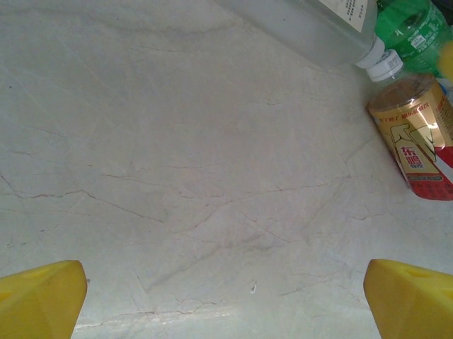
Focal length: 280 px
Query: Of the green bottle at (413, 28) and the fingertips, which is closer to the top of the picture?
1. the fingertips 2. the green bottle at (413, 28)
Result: 2. the green bottle at (413, 28)
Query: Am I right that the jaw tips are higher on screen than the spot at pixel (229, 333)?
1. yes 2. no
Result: 1. yes
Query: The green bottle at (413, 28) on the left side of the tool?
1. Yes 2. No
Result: 2. No
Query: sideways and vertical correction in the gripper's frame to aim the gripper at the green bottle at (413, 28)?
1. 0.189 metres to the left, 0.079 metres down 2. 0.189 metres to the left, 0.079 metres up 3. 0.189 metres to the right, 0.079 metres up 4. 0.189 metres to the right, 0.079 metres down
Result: 3. 0.189 metres to the right, 0.079 metres up
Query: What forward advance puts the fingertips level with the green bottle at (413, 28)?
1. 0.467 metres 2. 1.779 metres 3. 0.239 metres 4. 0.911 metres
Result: 3. 0.239 metres
